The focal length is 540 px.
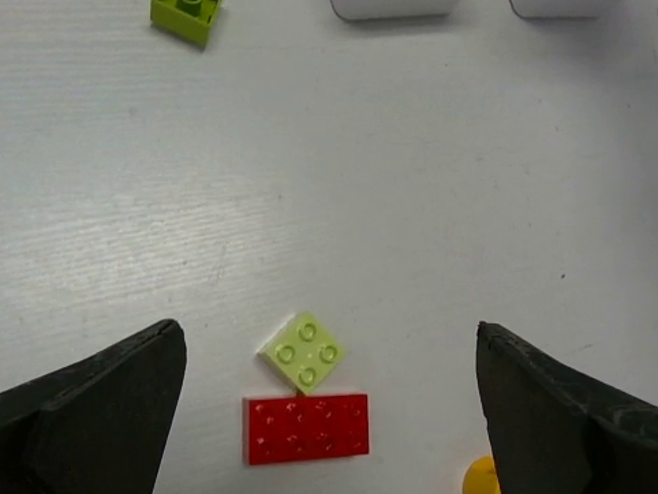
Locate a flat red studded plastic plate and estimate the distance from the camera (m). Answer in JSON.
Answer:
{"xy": [309, 426], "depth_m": 0.267}

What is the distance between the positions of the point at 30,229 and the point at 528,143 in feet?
1.03

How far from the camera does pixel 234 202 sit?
0.30m

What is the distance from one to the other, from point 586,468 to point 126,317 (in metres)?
0.24

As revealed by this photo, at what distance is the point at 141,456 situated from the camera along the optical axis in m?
0.12

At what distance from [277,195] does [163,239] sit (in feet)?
0.22

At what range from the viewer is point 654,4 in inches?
18.02

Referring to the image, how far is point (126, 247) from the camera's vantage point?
0.901 ft

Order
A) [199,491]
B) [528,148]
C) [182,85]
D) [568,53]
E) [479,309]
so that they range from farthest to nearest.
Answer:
[568,53], [528,148], [479,309], [182,85], [199,491]

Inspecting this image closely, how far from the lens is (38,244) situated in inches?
10.30

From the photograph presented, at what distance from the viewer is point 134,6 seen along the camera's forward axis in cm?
30.2

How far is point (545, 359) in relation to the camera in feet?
0.35

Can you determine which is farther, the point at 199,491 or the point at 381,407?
the point at 381,407

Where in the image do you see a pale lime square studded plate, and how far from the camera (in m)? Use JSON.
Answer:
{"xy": [302, 351], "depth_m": 0.274}

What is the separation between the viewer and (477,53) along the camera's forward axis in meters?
0.38

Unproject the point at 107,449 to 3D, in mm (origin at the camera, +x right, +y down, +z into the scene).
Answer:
(-43, 39, 102)

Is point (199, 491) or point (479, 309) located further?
point (479, 309)

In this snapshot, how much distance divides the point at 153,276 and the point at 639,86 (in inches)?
15.86

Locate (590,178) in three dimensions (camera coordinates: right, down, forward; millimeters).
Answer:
(194, -51, 392)
